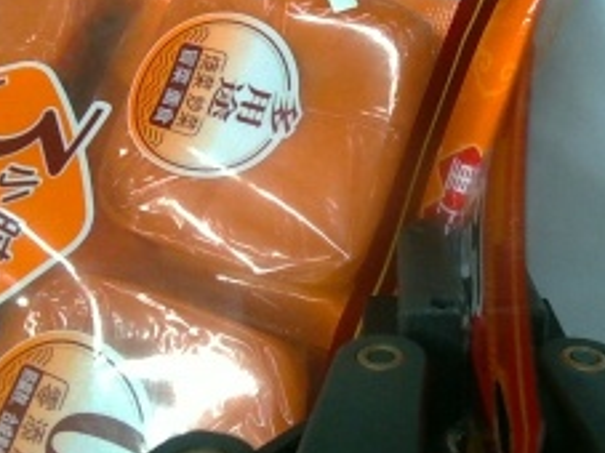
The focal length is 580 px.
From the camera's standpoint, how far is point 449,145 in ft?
0.289

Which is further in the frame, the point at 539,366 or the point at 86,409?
the point at 86,409

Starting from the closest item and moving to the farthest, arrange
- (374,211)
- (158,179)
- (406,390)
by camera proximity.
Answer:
(406,390)
(374,211)
(158,179)

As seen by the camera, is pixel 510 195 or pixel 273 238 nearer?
pixel 510 195

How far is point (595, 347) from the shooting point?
69 mm

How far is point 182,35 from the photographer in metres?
0.123

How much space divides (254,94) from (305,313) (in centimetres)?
4.4

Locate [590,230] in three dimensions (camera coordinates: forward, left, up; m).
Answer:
(0.109, -0.058, -0.001)

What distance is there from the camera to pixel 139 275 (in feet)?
0.374

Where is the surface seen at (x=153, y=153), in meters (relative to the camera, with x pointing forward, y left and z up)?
(0.117, 0.028, 0.014)

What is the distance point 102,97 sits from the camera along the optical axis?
12.6 cm

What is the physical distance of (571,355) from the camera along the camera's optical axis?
0.069 m

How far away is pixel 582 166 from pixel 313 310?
6.4cm

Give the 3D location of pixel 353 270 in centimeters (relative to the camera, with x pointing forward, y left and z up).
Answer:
(8.7, -0.8, -0.7)

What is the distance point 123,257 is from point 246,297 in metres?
0.026

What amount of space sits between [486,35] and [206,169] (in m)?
0.056

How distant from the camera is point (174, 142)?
0.116 metres

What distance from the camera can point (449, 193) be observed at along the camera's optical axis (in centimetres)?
8.6

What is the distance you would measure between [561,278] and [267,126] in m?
0.064

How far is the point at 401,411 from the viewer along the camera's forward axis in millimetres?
62

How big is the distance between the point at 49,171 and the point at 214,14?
46 mm

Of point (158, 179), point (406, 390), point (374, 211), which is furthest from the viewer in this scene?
point (158, 179)

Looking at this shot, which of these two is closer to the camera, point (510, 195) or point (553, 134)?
point (510, 195)
